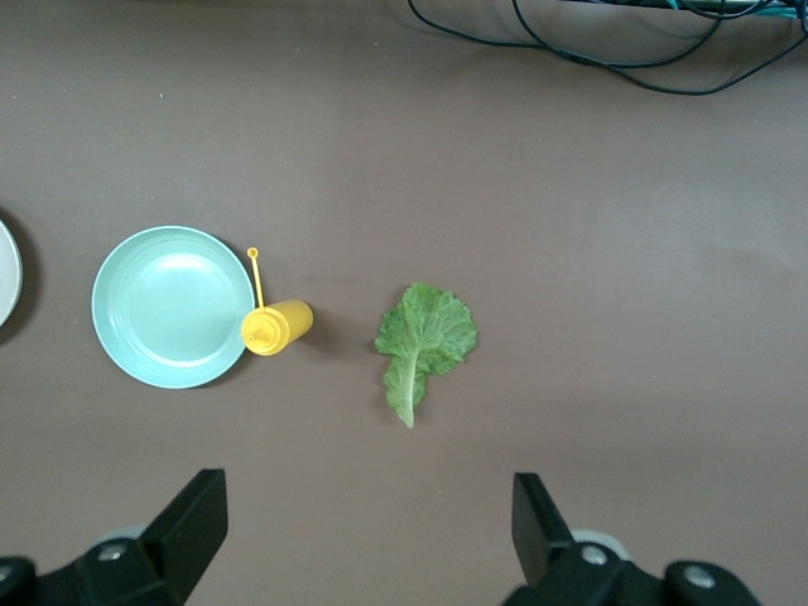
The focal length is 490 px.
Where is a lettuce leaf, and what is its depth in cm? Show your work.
Position in the image: (424, 338)
Opposite edges: (385, 387), (455, 297)
Apparent size = √((455 − 385)² + (387 − 297)²) = 114 px
True size ≈ 14.1 cm
Distance from the camera = focal length × true size ÷ apparent size = 490 × 14.1 ÷ 114 = 60.6 cm
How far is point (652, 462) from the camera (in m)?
0.630
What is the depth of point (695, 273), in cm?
61.5
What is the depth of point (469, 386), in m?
0.622
